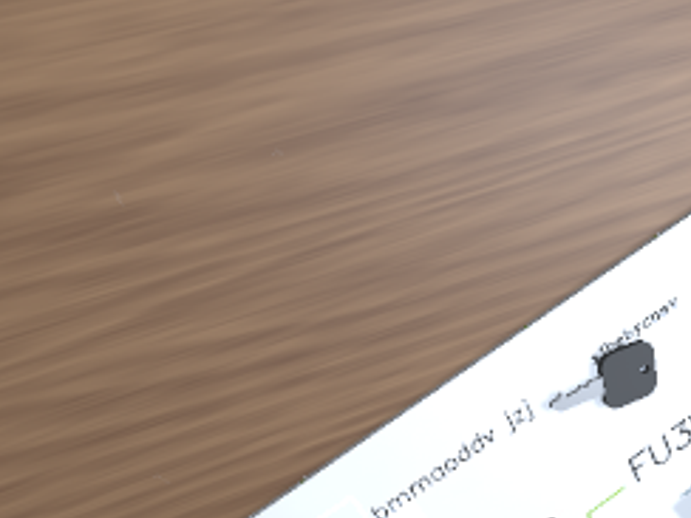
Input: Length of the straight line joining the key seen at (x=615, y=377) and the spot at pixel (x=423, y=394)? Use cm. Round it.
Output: My estimate is 8 centimeters.
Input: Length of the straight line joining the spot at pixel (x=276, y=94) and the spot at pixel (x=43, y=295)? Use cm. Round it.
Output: My estimate is 9 centimeters.
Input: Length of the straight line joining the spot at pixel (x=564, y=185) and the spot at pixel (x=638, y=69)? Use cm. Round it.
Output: My estimate is 5 centimeters.
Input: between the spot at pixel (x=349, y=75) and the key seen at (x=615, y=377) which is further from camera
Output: The key seen at (x=615, y=377), it's more distant.
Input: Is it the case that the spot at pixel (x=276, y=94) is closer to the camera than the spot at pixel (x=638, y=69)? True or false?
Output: true
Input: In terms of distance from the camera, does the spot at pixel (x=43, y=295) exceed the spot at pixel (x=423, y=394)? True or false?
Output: false
